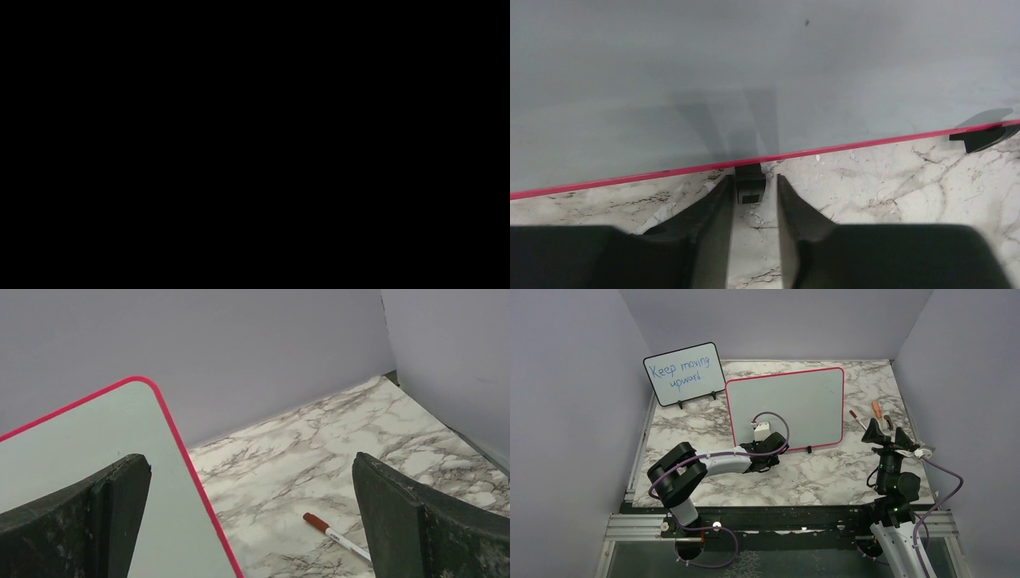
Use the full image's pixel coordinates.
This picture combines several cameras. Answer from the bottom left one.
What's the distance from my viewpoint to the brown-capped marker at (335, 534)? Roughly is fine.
43 cm.
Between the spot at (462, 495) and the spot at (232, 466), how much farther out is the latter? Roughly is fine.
23 cm.
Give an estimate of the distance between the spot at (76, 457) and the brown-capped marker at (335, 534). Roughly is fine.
30 cm.
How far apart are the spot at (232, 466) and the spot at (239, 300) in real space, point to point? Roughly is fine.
30 cm.
